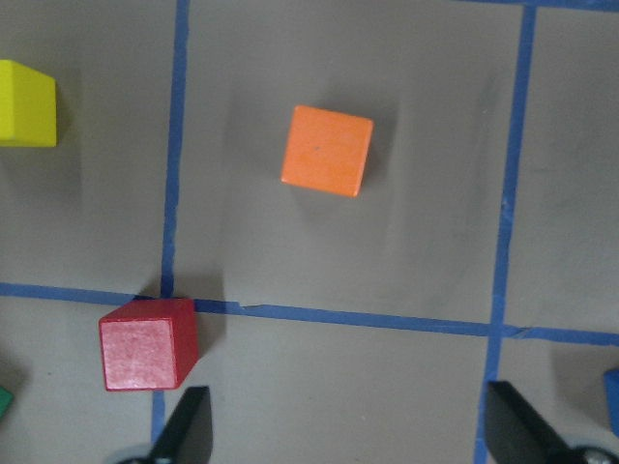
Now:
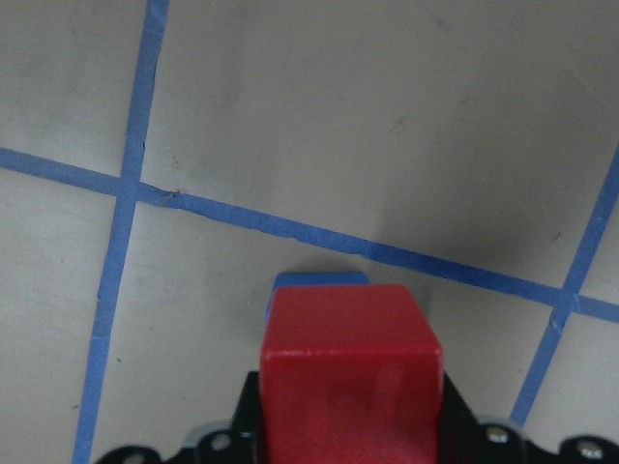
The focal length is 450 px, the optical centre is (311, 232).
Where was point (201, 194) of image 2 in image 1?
[546, 325]
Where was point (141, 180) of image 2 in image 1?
[504, 322]
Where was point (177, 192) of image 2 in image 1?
[530, 327]
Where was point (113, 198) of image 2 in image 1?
[486, 338]
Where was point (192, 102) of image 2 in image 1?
[536, 266]
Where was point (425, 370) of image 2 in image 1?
moved
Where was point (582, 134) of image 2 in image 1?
out of view
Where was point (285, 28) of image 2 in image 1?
[592, 210]
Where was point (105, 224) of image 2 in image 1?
[481, 357]
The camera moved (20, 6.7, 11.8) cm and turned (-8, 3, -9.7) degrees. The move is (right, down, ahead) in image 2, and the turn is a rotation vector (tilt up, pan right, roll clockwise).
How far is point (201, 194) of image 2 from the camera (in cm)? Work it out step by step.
Same point in image 1: (546, 325)
Lens distortion: small
With the camera's turn undone = (546, 325) rotated by (8, -3, 9.7) degrees = (499, 294)
Disparity in x = 499 − 201 = 298 px
Pixels from centre = 499 − 311 = 188 px
Depth = (focal length × move right − pixels from centre × move ahead) / disparity = (450 × 20 − 188 × 11.8) / 298 = (9000 − 2218.4) / 298 = 6781.6 / 298 = 22.8 cm
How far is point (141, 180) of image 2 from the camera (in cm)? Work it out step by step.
Same point in image 1: (504, 322)
Lens distortion: small
With the camera's turn undone = (504, 322) rotated by (8, -3, 9.7) degrees = (461, 285)
Disparity in x = 461 − 141 = 320 px
Pixels from centre = 461 − 311 = 150 px
Depth = (focal length × move right − pixels from centre × move ahead) / disparity = (450 × 20 − 150 × 11.8) / 320 = (9000 − 1770) / 320 = 7230 / 320 = 22.6 cm
